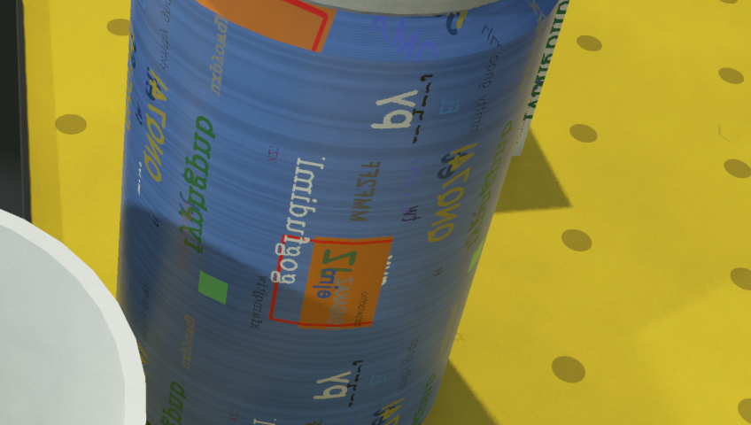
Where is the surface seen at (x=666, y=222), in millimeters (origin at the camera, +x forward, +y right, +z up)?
(384, 83, -3)

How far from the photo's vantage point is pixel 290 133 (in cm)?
22.6

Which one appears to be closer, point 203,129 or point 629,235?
point 203,129

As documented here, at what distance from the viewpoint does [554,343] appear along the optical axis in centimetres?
34.3

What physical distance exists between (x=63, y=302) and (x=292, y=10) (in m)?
0.06

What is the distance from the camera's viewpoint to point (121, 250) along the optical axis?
283 mm

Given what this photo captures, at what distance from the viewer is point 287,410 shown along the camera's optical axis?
0.28 m

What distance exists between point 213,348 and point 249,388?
12 millimetres

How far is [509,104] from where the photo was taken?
0.24 metres

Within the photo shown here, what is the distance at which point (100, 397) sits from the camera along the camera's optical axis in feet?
0.69

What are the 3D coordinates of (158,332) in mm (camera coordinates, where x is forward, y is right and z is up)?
(276, -44, -25)

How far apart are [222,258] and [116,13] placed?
0.599ft

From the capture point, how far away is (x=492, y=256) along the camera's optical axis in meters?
0.36

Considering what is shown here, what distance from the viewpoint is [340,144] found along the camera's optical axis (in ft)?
0.74

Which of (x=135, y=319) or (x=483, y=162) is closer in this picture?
(x=483, y=162)

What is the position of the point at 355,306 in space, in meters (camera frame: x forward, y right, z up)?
(0.256, -0.004, -0.018)

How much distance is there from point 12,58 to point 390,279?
169mm

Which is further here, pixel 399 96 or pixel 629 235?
pixel 629 235

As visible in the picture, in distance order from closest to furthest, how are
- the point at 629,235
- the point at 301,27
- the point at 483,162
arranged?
the point at 301,27, the point at 483,162, the point at 629,235

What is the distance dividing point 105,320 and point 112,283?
0.423 ft

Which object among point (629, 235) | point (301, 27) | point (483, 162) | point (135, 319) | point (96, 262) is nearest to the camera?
point (301, 27)

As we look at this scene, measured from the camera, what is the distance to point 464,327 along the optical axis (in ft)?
1.12

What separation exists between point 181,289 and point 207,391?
27 millimetres
